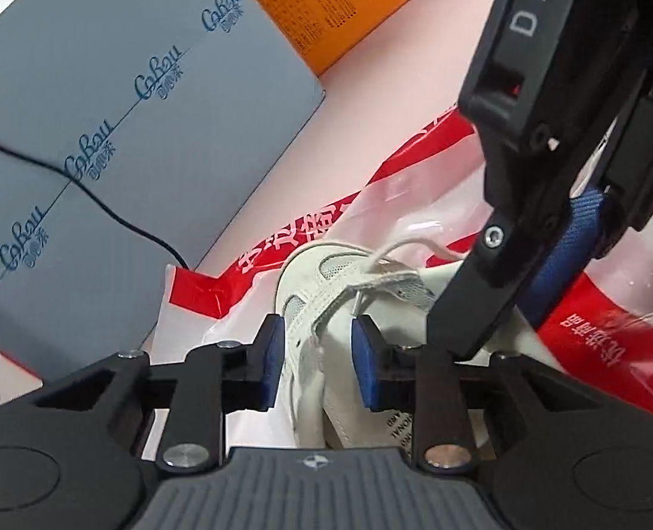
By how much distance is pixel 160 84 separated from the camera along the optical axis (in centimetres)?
34.5

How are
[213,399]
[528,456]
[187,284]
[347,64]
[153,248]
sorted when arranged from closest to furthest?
[528,456] → [213,399] → [187,284] → [153,248] → [347,64]

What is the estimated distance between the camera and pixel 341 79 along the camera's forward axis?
18.55 inches

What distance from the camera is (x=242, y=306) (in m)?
0.29

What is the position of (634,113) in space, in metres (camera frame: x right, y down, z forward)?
(0.099, -0.046, 0.113)

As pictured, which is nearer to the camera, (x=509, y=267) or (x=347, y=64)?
(x=509, y=267)

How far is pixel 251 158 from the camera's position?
0.42 m

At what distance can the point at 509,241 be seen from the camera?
96 millimetres

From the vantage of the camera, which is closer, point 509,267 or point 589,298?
point 509,267

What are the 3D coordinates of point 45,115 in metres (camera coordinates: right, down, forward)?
(-0.222, -0.113, 0.289)

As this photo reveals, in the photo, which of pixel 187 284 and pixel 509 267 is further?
pixel 187 284

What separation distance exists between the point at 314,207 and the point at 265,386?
262 mm

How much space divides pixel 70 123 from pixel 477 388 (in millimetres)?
345

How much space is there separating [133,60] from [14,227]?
0.557 ft

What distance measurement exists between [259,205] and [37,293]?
0.22 m

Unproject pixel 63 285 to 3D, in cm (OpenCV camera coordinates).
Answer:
(-21.8, 2.2, 32.8)

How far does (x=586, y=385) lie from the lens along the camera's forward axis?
7.9 cm

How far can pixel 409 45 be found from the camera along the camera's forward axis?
42.9 cm

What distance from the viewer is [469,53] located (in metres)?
0.36

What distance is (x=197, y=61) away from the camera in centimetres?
36.1

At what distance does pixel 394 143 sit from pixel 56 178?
0.27 meters

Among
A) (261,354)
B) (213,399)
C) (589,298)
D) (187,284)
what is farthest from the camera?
(187,284)

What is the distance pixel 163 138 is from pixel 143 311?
155mm
